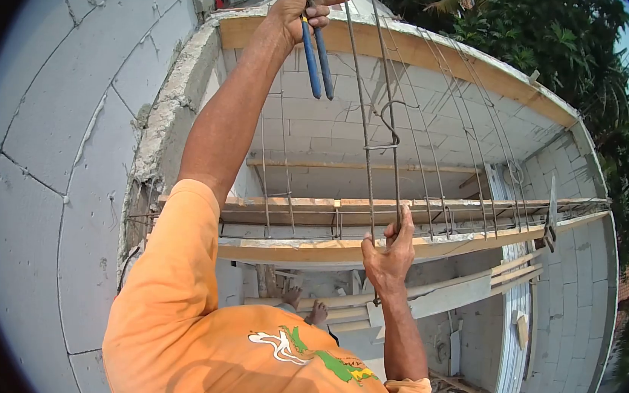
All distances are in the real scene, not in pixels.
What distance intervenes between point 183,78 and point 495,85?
5.272 ft

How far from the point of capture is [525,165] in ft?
5.885

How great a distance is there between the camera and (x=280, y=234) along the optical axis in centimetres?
59.7

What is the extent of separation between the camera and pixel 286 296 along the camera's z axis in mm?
1361

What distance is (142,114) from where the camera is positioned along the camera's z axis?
1.671 feet

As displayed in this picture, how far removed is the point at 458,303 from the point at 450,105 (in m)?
1.436

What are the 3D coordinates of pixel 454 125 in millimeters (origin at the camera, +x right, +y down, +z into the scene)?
(1070, -541, 1480)

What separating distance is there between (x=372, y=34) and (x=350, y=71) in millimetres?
293

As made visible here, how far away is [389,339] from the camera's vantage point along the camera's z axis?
333 millimetres

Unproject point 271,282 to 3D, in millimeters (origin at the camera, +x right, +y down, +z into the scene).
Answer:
(-275, 542, 1367)

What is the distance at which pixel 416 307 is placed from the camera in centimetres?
129.4

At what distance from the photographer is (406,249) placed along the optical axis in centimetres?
32.1

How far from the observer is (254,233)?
606 mm

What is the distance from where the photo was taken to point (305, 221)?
609mm

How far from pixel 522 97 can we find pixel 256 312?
1.875 metres

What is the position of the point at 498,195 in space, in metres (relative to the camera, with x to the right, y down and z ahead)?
(1.828, 0.001, 1.768)
